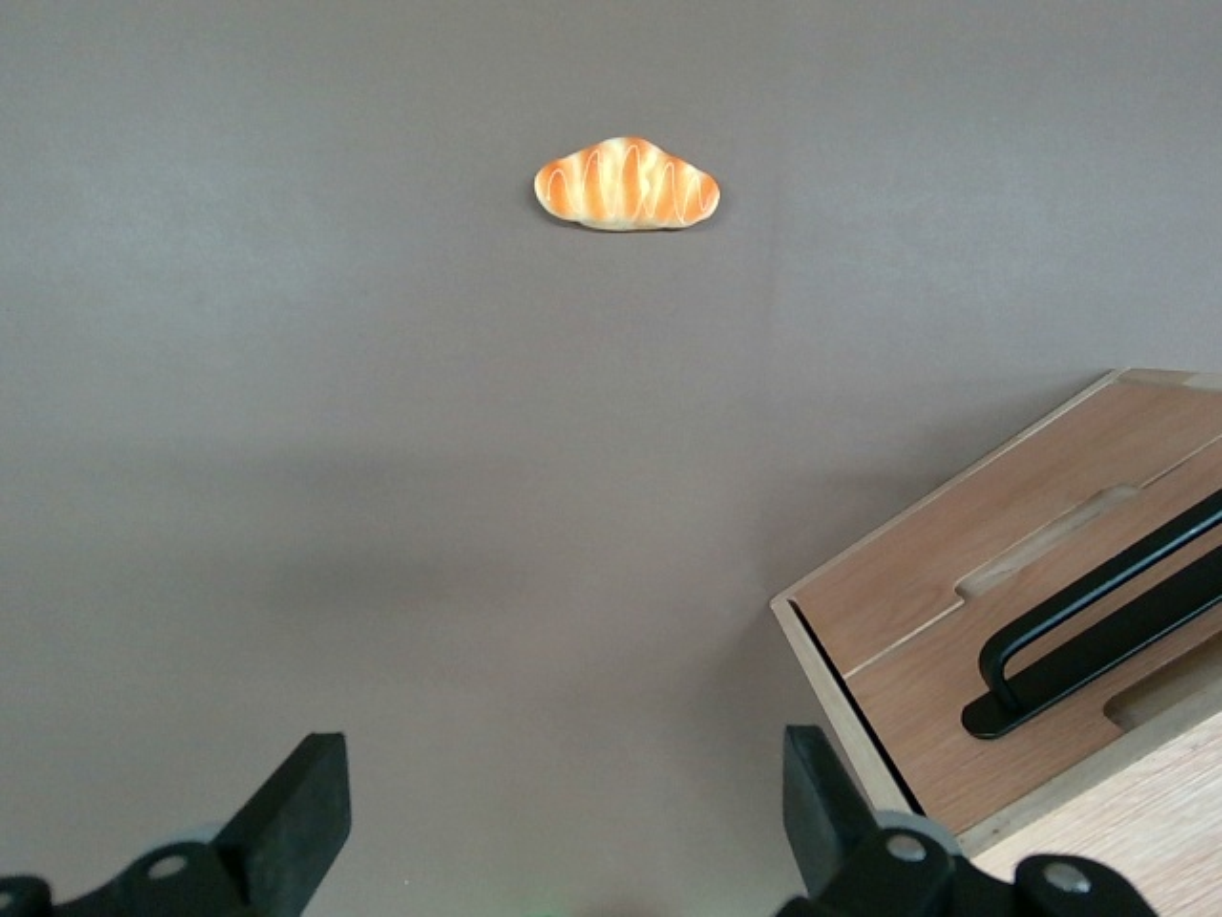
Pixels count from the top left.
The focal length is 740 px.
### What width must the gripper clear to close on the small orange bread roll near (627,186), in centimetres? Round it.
6 centimetres

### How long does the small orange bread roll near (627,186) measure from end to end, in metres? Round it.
0.14 metres

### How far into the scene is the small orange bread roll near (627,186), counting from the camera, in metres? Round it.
0.54 metres

